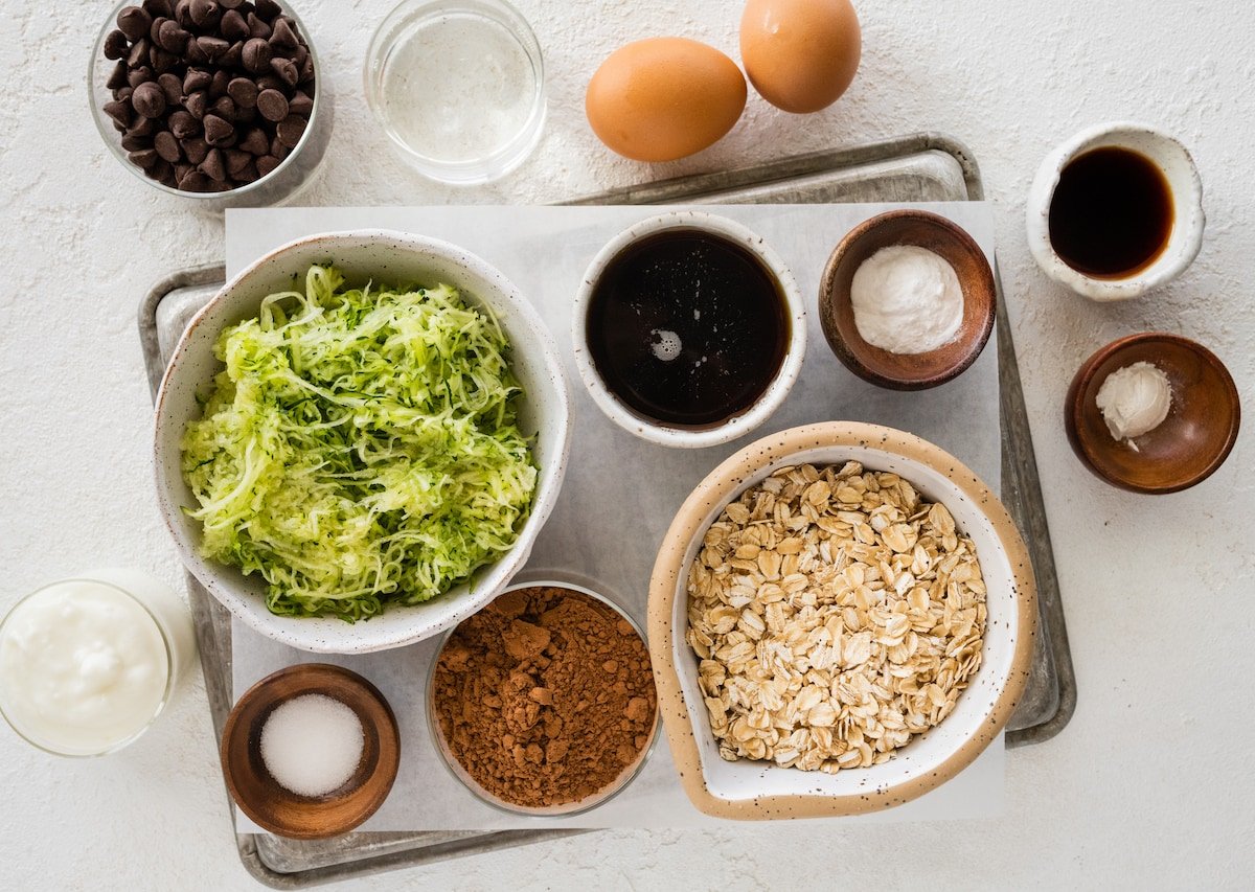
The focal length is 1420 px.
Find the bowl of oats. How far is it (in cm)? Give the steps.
Pixel: (837, 625)
Endpoints: (705, 809), (950, 456)
Span in the image = sqrt((950 - 705)^2 + (809 - 456)^2) = 430 px
Physical span ≈ 15.2 cm
Distance = focal length * physical span / span in the image = 1420 * 15.2 / 430 = 50.2 cm
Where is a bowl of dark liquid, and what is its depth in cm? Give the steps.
Pixel: (688, 328)
Endpoints: (651, 219), (726, 441)
Span in the image = sqrt((726 - 651)^2 + (441 - 219)^2) = 234 px
Physical span ≈ 8.8 cm
Distance = focal length * physical span / span in the image = 1420 * 8.8 / 234 = 53.4 cm
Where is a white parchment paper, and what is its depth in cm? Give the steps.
Pixel: (628, 472)
Endpoints: (257, 829), (954, 202)
Span in the image = sqrt((954 - 257)^2 + (829 - 202)^2) = 938 px
Physical span ≈ 36.7 cm
Distance = focal length * physical span / span in the image = 1420 * 36.7 / 938 = 55.6 cm
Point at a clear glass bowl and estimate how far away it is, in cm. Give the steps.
Pixel: (500, 802)
Endpoints: (529, 581), (540, 817)
Span in the image = sqrt((540 - 529)^2 + (817 - 581)^2) = 236 px
Physical span ≈ 8.8 cm
Distance = focal length * physical span / span in the image = 1420 * 8.8 / 236 = 52.9 cm
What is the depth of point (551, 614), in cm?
53.2
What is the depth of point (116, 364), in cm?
59.8
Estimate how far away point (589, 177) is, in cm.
59.1
